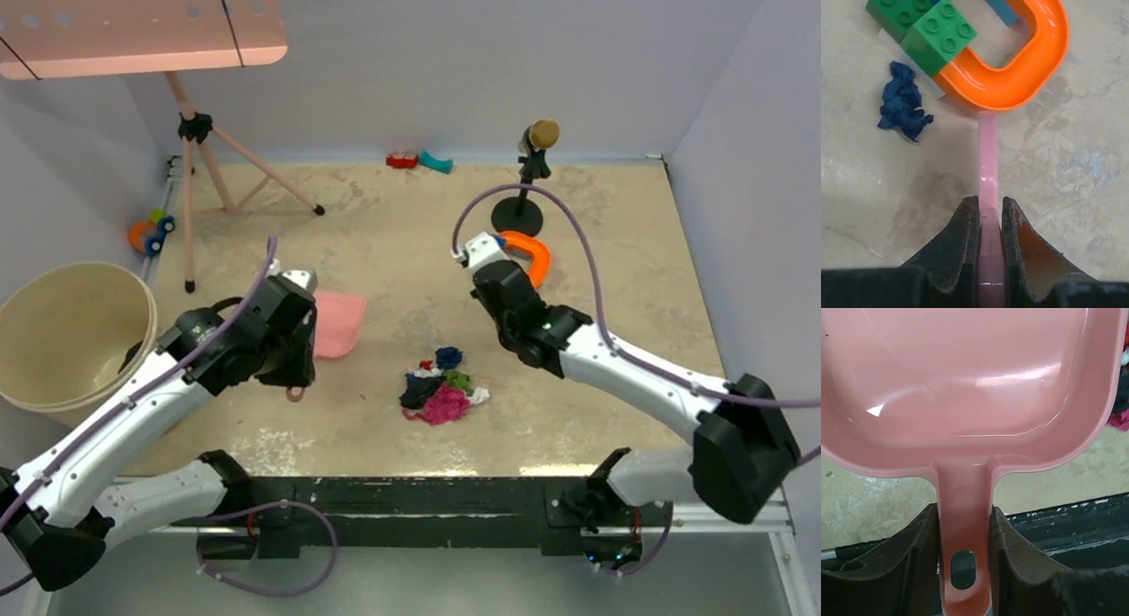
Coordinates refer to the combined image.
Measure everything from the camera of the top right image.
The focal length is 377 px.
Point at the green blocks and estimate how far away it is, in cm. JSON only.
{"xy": [925, 20], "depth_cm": 23.0}
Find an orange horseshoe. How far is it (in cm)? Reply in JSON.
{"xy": [1032, 45], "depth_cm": 29.5}
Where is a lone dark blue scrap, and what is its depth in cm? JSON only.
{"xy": [901, 105], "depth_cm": 25.8}
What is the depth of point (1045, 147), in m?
0.34
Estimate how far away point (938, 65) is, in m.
0.25
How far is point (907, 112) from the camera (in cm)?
26.4
